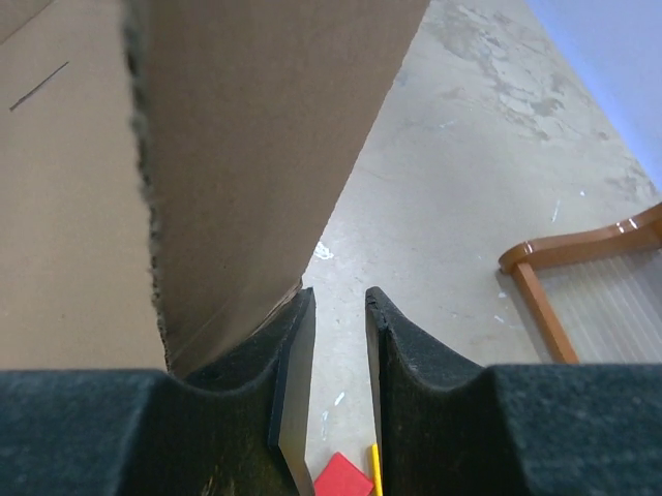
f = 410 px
jaw tip to the red block distance - 14 cm
